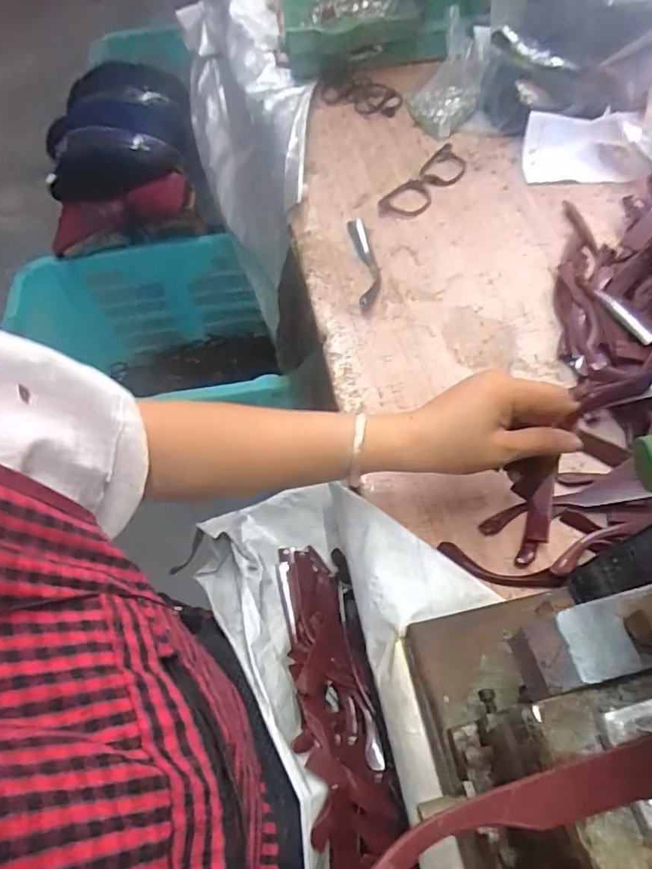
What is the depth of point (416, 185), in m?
0.663
